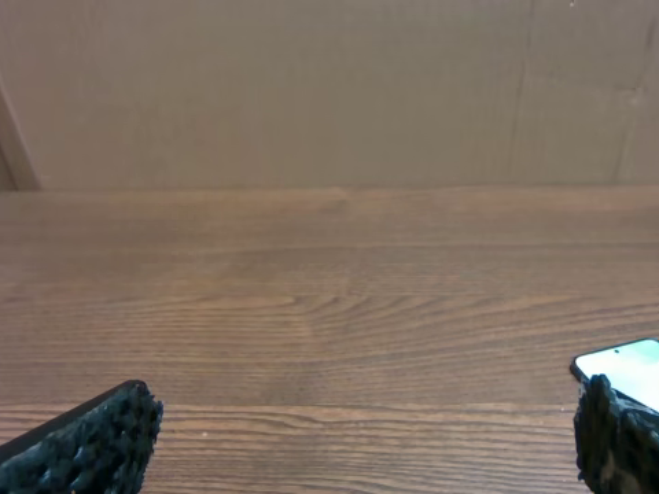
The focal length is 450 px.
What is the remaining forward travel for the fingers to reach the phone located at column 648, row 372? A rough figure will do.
166 mm forward.
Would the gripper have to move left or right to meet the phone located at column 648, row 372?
The answer is right.
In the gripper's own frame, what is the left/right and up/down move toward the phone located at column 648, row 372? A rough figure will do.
Shift 190 mm right and 139 mm down.
